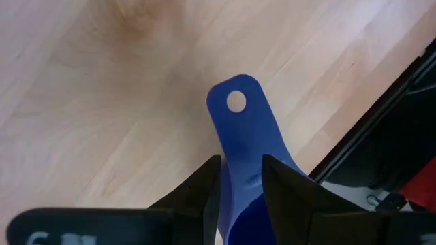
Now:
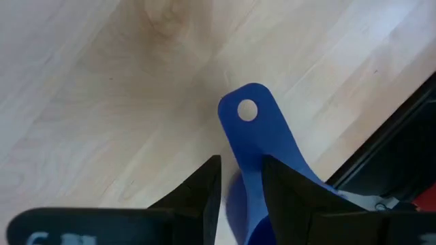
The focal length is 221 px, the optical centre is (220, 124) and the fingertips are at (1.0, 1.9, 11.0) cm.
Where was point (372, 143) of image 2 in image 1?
[353, 135]
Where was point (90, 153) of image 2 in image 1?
[69, 148]
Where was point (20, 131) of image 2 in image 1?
out of view
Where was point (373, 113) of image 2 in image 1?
[353, 105]
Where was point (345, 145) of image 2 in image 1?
[326, 137]
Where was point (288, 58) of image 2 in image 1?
[265, 52]
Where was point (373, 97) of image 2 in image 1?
[352, 90]
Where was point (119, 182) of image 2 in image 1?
[101, 176]
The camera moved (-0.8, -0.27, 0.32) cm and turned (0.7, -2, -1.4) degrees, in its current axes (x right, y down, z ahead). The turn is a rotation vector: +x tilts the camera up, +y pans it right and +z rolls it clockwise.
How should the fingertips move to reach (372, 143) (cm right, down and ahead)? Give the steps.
Match in image 1: (353, 135)
Lens distortion: small
With the camera's turn undone = (353, 135) rotated by (-0.7, 2, 1.4) degrees = (363, 141)
Disparity in x = 363 - 372 = -9 px, too small to triangulate
Estimated depth ≈ 23.0 cm
Right of the camera ≈ 16.1 cm
Down from the camera ≈ 2.0 cm
Offset = (right, down, depth) - fingertips = (16.1, 2.0, 23.0) - (1.0, 1.9, 11.0) = (15.1, 0.1, 12.0) cm
If I closed now, would that point be between the fingertips? no
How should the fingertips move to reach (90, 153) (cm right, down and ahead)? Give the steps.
Match in image 1: (69, 148)
Lens distortion: small
With the camera's turn undone = (69, 148) rotated by (-0.7, 2, 1.4) degrees = (79, 147)
Disparity in x = 79 - 90 = -11 px
Pixels from centre = 79 - 220 = -141 px
Depth = (focal length · move right - pixels from centre · move ahead) / disparity = (221 · (-0.8) - (-141) · 0.32) / (-11) = (-176.8 - (-45.12)) / (-11) = -131.68 / (-11) = 12.0 cm
Right of the camera = (x - centre x) · depth / focal length = (90 - 220) · 12.0 / 221 = -7.1 cm
Down from the camera = (y - centre y) · depth / focal length = (153 - 124) · 12.0 / 221 = 1.6 cm
Offset = (right, down, depth) - fingertips = (-7.1, 1.6, 12.0) - (1.0, 1.9, 11.0) = (-8.1, -0.3, 1.0) cm
If I closed now, would that point be between the fingertips? no
